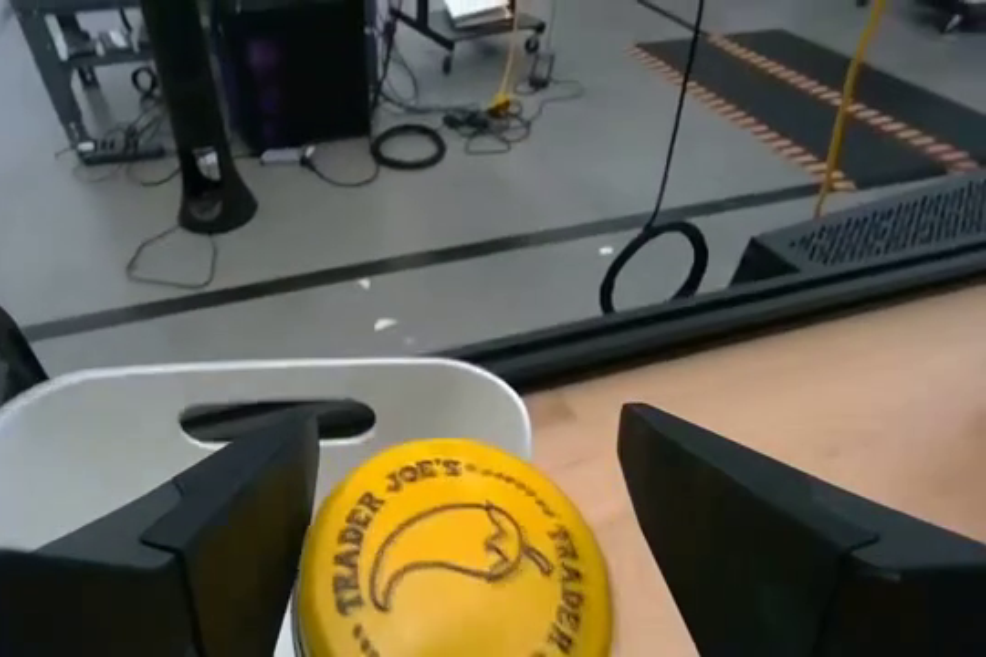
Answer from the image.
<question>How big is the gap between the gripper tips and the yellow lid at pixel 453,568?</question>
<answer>~3 cm</answer>
